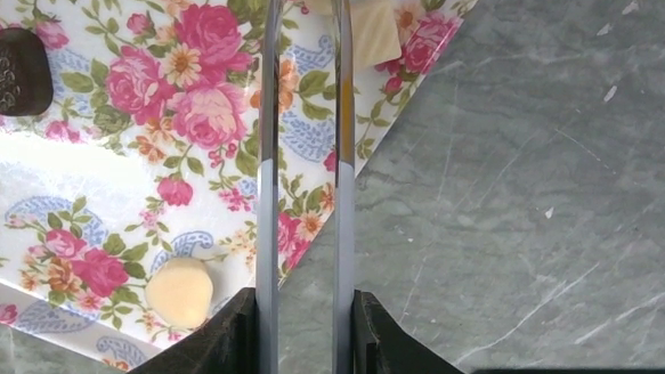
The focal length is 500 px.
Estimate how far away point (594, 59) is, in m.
0.24
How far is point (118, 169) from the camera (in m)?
0.22
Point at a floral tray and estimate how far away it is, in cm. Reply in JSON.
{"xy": [22, 217], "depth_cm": 22.6}
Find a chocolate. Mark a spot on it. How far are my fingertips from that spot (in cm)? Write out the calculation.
Where the fingertips would meet: at (309, 300), depth ≈ 14.9 cm
Chocolate: at (5, 80), depth ≈ 18.7 cm
Ahead = object depth − fingertip depth = 18.7 − 14.9 = 3.8 cm
Right of the fingertips ≈ -11.8 cm
Down from the fingertips ≈ -7.9 cm
Distance = √(ahead² + right² + down²) = √(3.8² + (-11.8)² + (-7.9)²) = 14.7 cm
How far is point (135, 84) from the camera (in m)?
0.21
